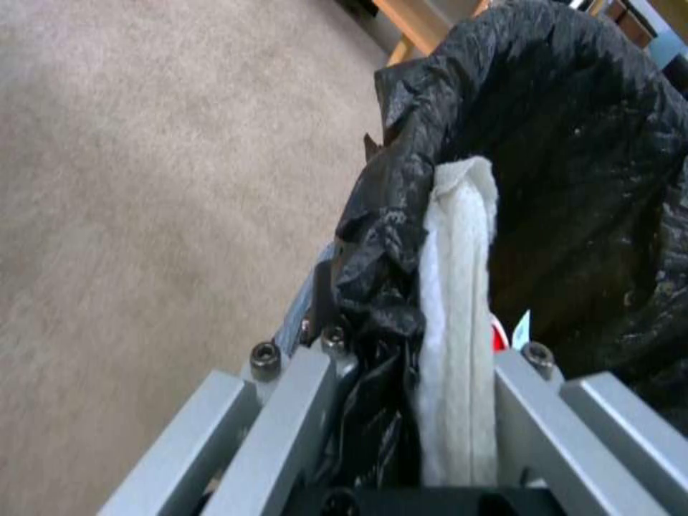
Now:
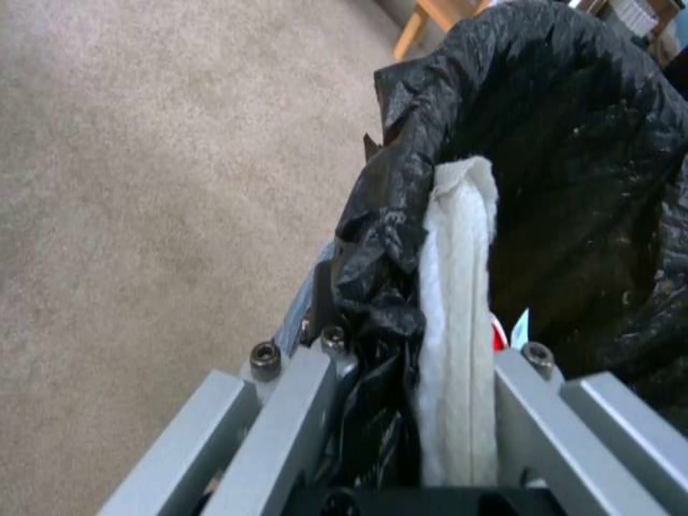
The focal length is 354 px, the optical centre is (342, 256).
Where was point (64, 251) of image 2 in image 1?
[69, 266]
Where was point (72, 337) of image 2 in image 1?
[77, 346]
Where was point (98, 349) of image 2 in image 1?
[101, 357]
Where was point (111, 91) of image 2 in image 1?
[114, 116]
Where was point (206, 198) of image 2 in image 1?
[202, 216]
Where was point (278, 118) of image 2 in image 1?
[271, 141]
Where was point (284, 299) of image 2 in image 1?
[277, 311]
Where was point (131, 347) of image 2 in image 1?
[132, 356]
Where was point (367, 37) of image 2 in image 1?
[355, 63]
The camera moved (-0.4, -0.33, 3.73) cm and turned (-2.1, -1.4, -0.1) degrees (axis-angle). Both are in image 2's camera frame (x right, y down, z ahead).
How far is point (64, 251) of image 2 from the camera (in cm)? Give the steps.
Same point in image 1: (69, 266)
Lens distortion: small
With the camera's turn undone = (69, 266) rotated by (2.1, 1.4, 0.1) degrees = (83, 252)
Parallax in x = 83 − 64 = 19 px
Pixels from centre = 83 − 342 = -259 px
Depth = (focal length × move right − pixels from centre × move ahead) ÷ parallax = (354 × (-0.4) − (-259) × 3.73) ÷ 19 = (-141.6 − (-966.07)) ÷ 19 = 824.47 ÷ 19 = 43.4 cm
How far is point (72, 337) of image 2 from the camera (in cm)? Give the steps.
Same point in image 1: (77, 346)
Lens distortion: small, but non-square pixels can throw off triangulation
Depth ≈ 40.2 cm
